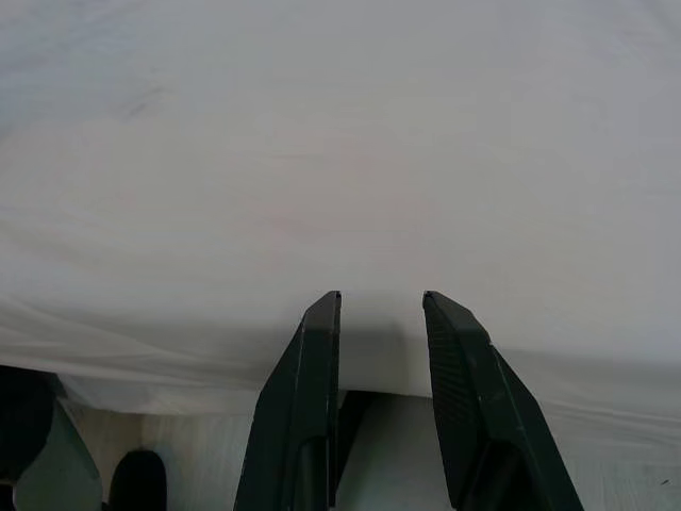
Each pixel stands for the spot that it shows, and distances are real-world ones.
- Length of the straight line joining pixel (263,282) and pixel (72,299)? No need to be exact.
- approx. 87 mm
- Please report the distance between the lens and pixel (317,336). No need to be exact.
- approx. 82 mm
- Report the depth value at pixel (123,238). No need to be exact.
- approx. 191 mm
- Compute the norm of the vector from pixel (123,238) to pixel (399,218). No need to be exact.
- approx. 120 mm
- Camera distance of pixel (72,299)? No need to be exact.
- approx. 190 mm
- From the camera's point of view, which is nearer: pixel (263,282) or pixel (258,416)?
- pixel (258,416)
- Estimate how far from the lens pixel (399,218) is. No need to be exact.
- approx. 177 mm
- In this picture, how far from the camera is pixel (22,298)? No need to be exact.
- approx. 195 mm
